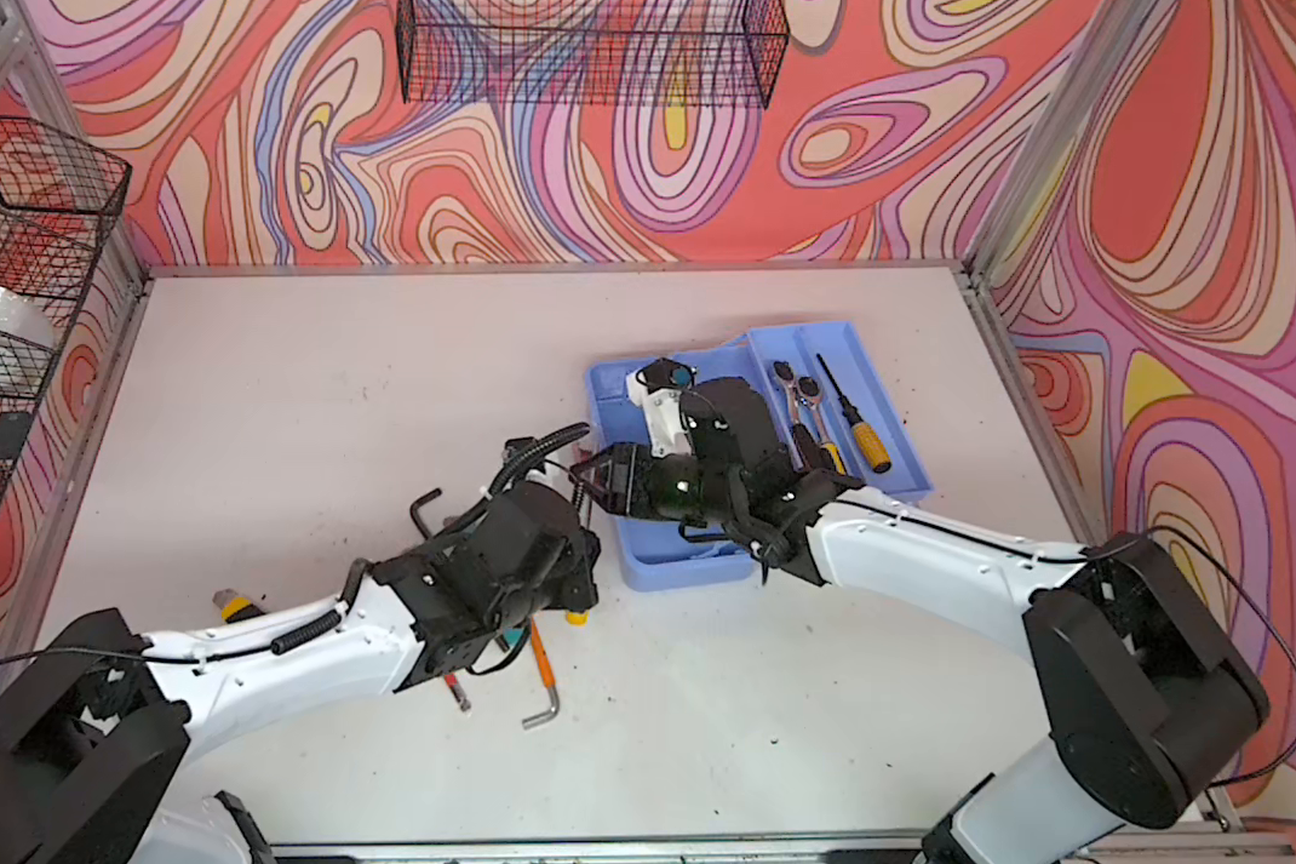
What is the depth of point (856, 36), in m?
1.03
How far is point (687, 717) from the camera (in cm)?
85.6
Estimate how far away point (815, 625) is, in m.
0.91
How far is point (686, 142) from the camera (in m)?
1.14
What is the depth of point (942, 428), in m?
1.08
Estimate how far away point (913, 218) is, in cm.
123.4
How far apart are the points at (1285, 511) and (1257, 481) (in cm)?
3.6
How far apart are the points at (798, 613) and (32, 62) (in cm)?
102.1
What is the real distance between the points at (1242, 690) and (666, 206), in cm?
84.7
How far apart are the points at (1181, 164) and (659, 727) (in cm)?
76.4
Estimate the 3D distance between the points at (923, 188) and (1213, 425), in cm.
47.0
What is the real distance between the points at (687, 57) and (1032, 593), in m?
0.74
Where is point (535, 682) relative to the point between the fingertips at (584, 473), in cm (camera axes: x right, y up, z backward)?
-4.8, -20.5, 1.1
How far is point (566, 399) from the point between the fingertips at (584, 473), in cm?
22.4
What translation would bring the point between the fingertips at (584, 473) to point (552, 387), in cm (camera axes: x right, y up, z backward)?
-2.3, 7.8, -22.0
